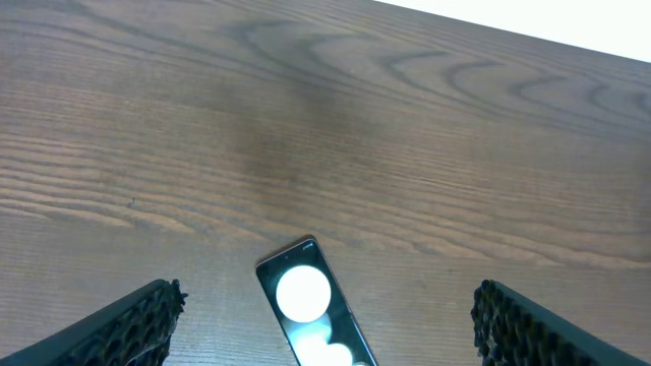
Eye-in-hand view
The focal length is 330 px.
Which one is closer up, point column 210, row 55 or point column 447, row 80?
point column 210, row 55
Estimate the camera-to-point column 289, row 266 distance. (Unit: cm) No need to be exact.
35
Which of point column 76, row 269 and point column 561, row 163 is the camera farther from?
point column 561, row 163
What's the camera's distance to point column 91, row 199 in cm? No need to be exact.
33
